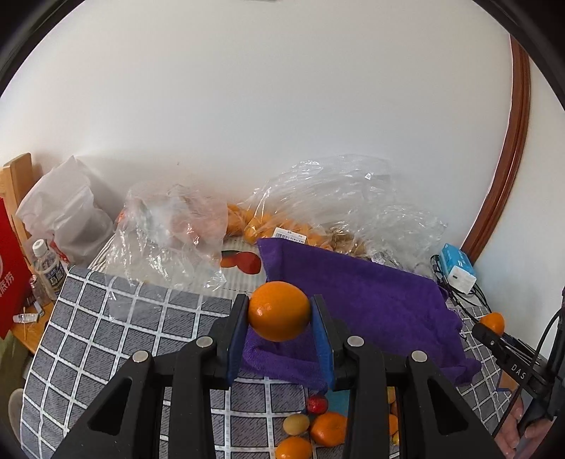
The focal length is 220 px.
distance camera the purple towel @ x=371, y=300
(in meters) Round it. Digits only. 0.33
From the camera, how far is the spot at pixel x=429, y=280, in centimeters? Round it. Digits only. 35
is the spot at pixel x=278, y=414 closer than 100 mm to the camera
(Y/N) N
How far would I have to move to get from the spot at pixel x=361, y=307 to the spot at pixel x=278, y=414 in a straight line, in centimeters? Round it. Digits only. 20
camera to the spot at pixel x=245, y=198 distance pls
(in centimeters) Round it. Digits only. 43
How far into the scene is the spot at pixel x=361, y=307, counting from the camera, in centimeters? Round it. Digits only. 31
